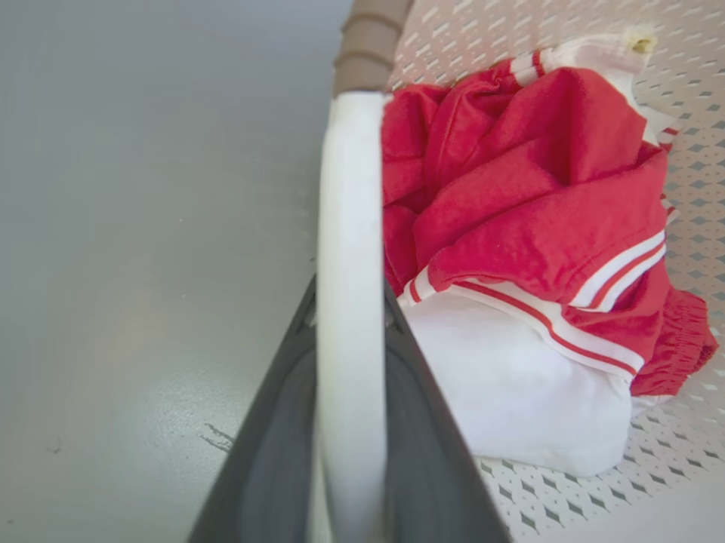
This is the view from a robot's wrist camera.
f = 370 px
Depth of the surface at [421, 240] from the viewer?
16.4 cm.

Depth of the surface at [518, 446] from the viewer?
18.0 cm.

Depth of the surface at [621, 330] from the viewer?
16.8 cm.

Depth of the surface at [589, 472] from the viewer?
17.7 cm.

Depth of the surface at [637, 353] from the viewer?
16.8 cm.

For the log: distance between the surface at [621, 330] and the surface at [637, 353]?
1.2 cm.

